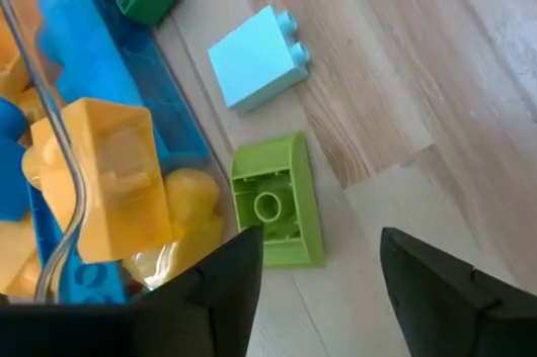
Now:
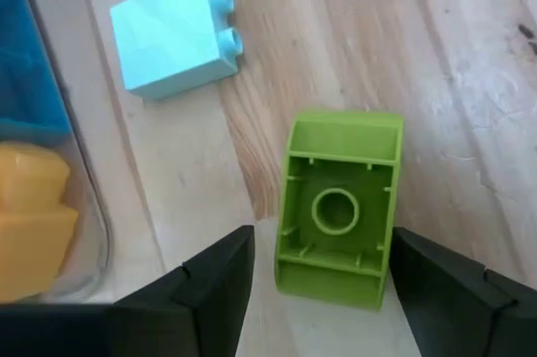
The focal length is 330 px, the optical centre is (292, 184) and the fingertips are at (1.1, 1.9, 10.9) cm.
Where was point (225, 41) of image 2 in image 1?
[296, 54]
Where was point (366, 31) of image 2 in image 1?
[408, 18]
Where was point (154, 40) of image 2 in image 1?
[242, 67]
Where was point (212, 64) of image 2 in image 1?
[289, 73]
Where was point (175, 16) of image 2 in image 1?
[256, 44]
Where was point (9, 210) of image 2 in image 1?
[185, 225]
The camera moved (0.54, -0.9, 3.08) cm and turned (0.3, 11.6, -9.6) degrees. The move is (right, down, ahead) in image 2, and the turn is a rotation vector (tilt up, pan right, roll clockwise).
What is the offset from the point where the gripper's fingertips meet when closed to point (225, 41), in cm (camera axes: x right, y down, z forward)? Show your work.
In image 1: (296, 54)
Lens distortion: small
Without the rotation = (296, 54) rotated by (-0.3, -11.6, 9.6) degrees = (251, 51)
Parallax in x = 251 - 225 = 26 px
Pixels from centre = 251 - 292 = -41 px
Depth = (focal length * move right - pixels from centre * move ahead) / parallax = (330 * 0.54 - (-41) * 3.08) / 26 = (178.2 - (-126.28)) / 26 = 304.48 / 26 = 11.7 cm
Right of the camera = (x - centre x) * depth / focal length = (225 - 292) * 11.7 / 330 = -2.4 cm
Down from the camera = (y - centre y) * depth / focal length = (41 - 184) * 11.7 / 330 = -5.1 cm
From the fingertips = (right, down, depth) - fingertips = (-2.4, -5.1, 11.7) - (1.1, 1.9, 10.9) = (-3.5, -7.0, 0.8) cm
Between the fingers? no
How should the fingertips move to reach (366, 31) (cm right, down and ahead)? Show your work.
In image 1: (408, 18)
Lens distortion: small, but the parallax is too slight for a reliable depth
Depth ~ 11.2 cm
Right of the camera = (x - centre x) * depth / focal length = (366 - 292) * 11.2 / 330 = 2.5 cm
Down from the camera = (y - centre y) * depth / focal length = (31 - 184) * 11.2 / 330 = -5.2 cm
From the fingertips = (right, down, depth) - fingertips = (2.5, -5.2, 11.2) - (1.1, 1.9, 10.9) = (1.4, -7.1, 0.3) cm
Between the fingers? no
